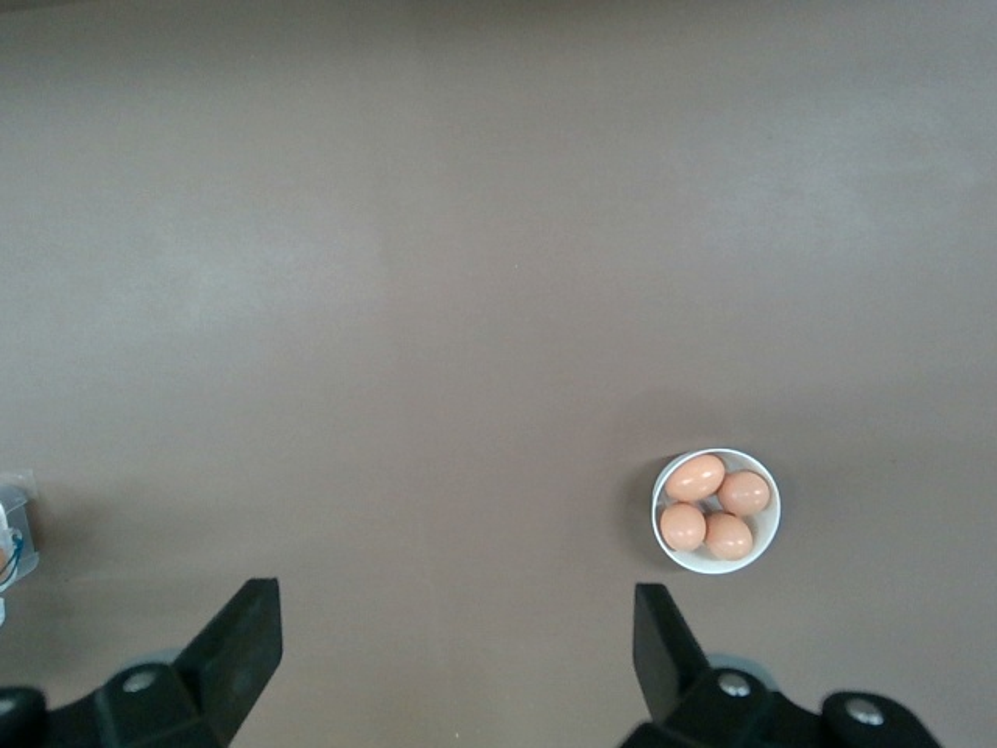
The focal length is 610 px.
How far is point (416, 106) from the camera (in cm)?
55.3
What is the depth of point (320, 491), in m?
0.592
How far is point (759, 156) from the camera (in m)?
0.556
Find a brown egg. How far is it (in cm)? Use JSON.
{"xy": [697, 476], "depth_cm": 54.7}
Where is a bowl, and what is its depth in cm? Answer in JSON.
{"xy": [764, 522], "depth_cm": 55.1}
